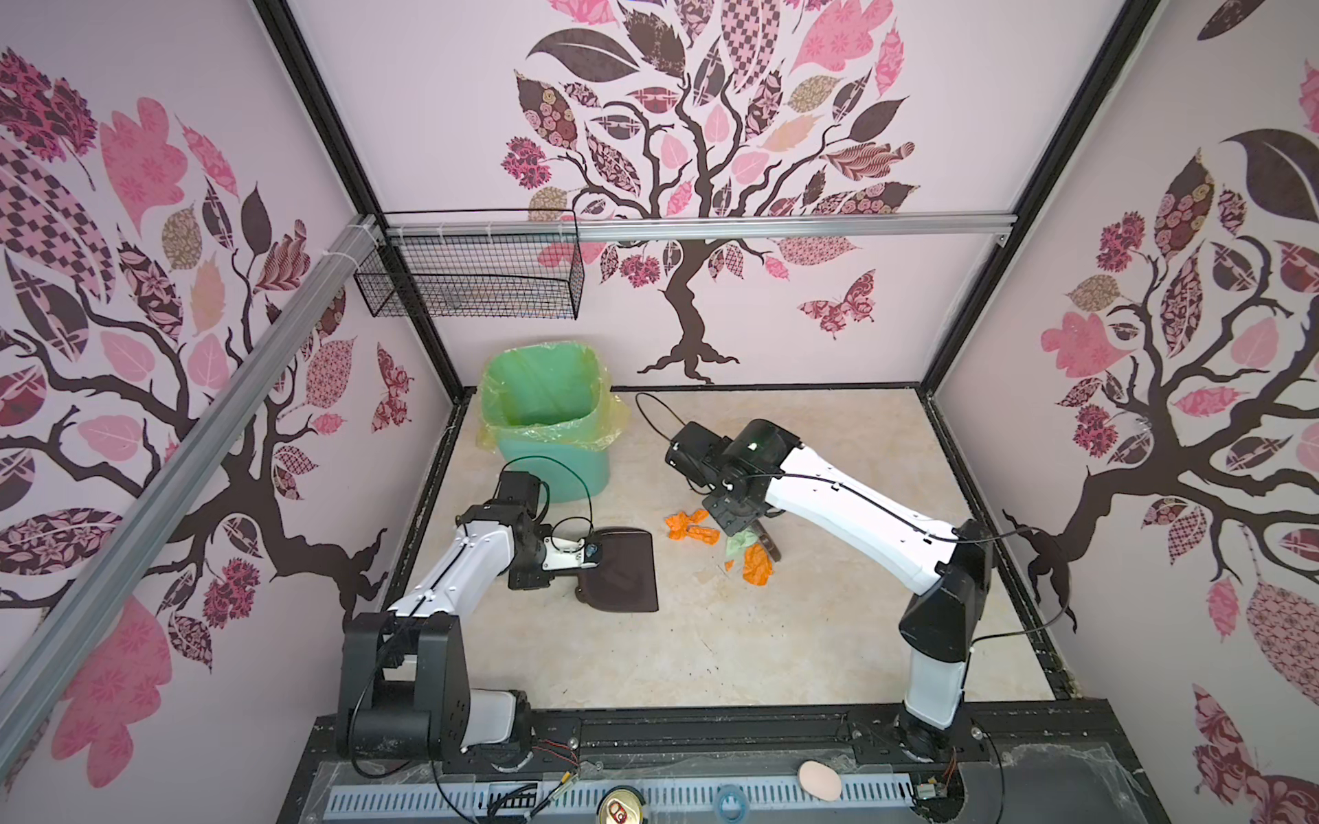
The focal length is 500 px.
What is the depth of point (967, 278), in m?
1.07
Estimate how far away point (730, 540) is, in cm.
95.7
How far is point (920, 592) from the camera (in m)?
0.48
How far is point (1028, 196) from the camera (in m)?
0.89
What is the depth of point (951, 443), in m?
1.19
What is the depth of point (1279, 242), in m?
0.56
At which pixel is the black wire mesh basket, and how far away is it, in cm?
(473, 265), 96.4 cm
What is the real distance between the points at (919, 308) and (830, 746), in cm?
90.3
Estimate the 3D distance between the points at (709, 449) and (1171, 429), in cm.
63.6
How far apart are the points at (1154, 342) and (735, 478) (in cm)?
65.7
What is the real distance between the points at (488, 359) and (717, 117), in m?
0.57
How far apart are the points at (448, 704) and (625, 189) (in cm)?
83.1
